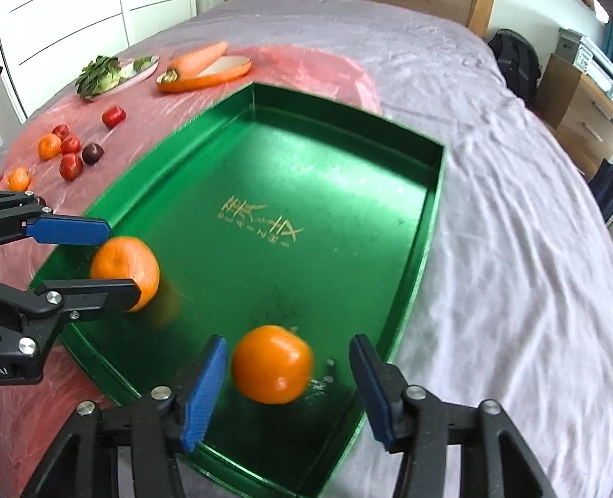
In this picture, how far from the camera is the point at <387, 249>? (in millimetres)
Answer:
190 mm
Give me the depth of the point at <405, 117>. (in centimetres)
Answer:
31.4 cm
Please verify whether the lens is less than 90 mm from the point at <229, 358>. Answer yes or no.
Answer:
No
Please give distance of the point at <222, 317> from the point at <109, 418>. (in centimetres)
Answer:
10.0 cm
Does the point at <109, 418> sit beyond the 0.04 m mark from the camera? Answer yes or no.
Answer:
Yes
